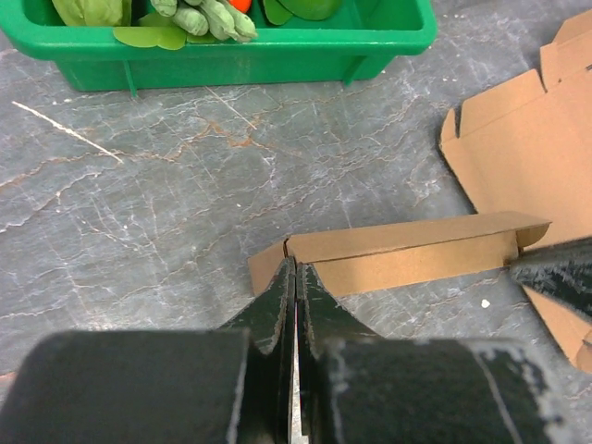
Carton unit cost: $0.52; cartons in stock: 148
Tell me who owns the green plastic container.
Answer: Can't tell from the photo.
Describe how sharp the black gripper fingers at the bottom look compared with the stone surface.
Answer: The fingers look blurrier.
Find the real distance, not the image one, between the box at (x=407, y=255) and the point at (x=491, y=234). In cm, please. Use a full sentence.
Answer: Measured in 3D, the distance from the box at (x=407, y=255) to the point at (x=491, y=234) is 4.2 cm.
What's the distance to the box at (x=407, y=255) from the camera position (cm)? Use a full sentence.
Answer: The estimated depth of the box at (x=407, y=255) from the camera is 16.1 cm.
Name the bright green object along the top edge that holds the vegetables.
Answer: A plastic basket or bin.
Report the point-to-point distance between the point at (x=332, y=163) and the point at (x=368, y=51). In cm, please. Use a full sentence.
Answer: The distance separating the point at (x=332, y=163) and the point at (x=368, y=51) is roughly 7.7 cm.
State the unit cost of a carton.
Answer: $0.52
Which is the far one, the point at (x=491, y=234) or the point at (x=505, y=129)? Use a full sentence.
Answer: Of the point at (x=491, y=234) and the point at (x=505, y=129), the one farther from the camera is the point at (x=505, y=129).
